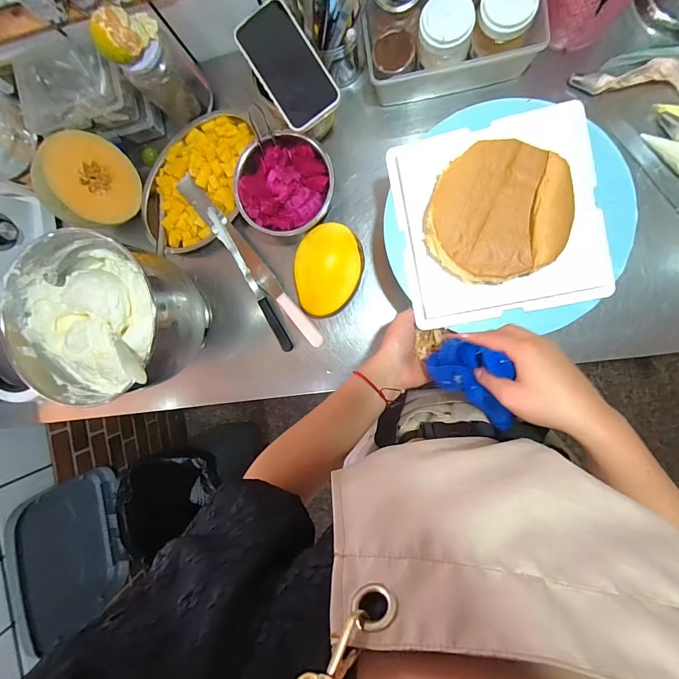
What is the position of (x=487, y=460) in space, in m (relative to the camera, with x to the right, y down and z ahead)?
(0.107, 0.088, 0.265)

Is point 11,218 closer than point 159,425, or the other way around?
point 11,218

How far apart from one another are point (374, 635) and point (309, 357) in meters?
0.510

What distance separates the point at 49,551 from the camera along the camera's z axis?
891 mm

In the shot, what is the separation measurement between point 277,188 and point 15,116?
483 mm

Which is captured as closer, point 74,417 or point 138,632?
point 138,632

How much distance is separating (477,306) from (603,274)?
150mm

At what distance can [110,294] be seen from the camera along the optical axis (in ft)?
1.740

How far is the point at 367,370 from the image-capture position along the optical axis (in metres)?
0.446

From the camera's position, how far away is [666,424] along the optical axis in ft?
4.060

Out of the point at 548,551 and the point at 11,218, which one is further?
the point at 11,218

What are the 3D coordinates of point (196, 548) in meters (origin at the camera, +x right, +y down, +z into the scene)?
(-0.093, 0.137, 0.240)

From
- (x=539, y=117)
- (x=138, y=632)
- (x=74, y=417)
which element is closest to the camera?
(x=138, y=632)

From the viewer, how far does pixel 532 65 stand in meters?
0.564

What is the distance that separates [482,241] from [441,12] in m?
0.320

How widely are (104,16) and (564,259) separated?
2.158 feet

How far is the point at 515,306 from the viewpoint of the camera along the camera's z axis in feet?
1.524

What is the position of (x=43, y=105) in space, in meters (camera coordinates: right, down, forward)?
(-0.500, -0.395, 0.620)

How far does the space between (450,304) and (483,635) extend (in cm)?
36.9

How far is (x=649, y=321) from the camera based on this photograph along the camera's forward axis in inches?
22.22

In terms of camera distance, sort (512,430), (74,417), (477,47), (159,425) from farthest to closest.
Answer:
1. (159,425)
2. (74,417)
3. (477,47)
4. (512,430)

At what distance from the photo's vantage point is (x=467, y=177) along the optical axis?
0.406 meters

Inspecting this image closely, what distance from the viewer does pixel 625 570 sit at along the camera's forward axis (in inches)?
7.49
